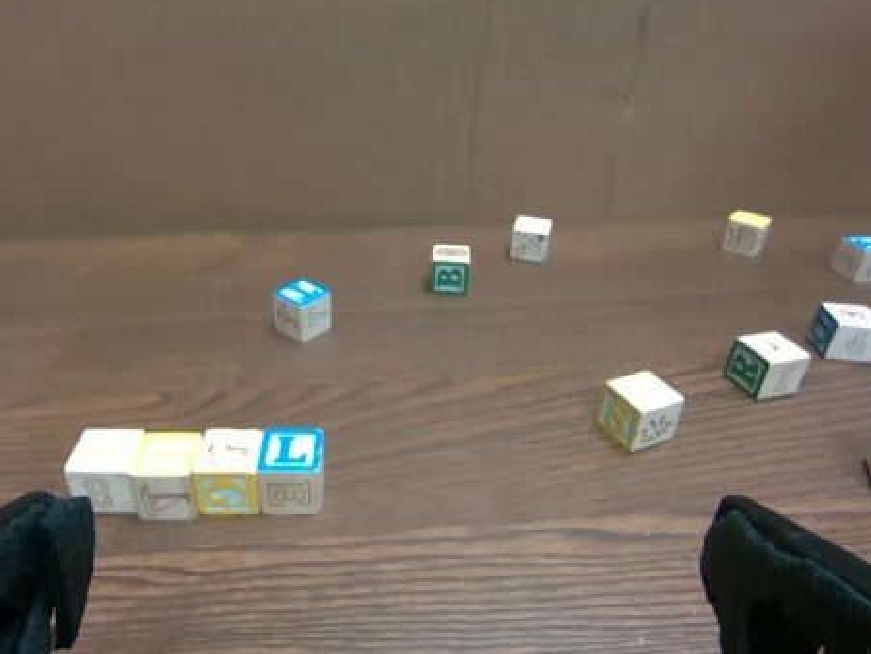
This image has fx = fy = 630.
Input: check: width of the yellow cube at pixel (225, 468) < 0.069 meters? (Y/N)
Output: Y
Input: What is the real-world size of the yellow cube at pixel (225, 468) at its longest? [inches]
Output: Estimated 1.6 inches.
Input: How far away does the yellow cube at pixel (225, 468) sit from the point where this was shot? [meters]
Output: I'd say 0.295 meters.
